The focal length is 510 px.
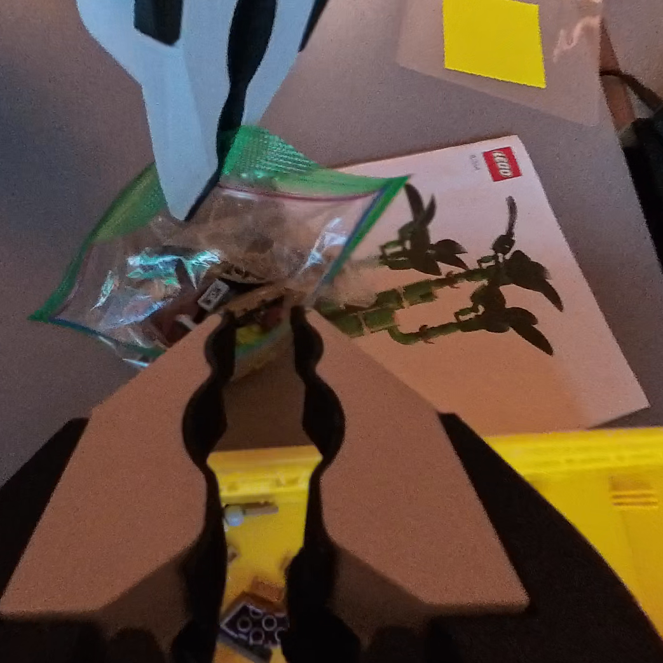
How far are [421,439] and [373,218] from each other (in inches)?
4.11

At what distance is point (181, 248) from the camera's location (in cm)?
18.6

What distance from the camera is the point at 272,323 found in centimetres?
19.7

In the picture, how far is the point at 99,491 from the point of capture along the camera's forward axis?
0.075 m

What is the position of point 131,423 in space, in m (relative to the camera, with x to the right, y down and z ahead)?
(-0.037, 0.017, 0.089)

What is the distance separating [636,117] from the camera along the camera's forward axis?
1.376ft

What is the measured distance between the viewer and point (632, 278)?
365mm

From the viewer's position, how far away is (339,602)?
0.071 m

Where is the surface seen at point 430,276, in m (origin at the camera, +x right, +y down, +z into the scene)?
(0.056, -0.032, 0.322)

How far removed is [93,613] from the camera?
5.8 cm

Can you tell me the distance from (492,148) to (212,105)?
26.1 centimetres

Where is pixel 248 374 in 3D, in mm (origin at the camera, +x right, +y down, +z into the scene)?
(-47, 24, 271)

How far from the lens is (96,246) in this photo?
0.179 m

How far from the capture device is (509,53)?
1.329 feet

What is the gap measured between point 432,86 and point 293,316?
29.1cm
